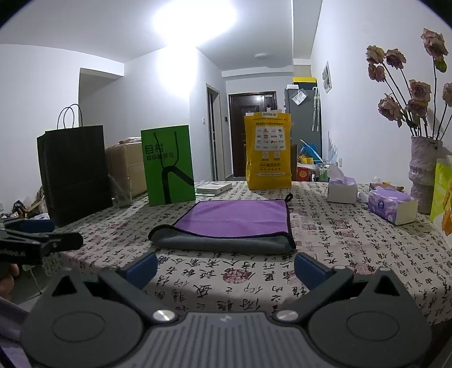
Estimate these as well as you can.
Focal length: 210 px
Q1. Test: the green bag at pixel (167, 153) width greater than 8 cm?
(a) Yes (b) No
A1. a

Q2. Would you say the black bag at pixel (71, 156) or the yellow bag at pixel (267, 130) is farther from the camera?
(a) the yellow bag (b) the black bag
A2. a

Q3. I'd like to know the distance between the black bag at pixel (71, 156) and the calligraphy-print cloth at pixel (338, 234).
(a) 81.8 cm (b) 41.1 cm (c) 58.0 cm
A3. a

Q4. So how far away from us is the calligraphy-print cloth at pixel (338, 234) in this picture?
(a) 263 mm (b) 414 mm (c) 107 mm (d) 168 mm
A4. b

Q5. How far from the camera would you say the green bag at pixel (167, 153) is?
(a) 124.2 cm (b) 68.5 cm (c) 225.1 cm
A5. b

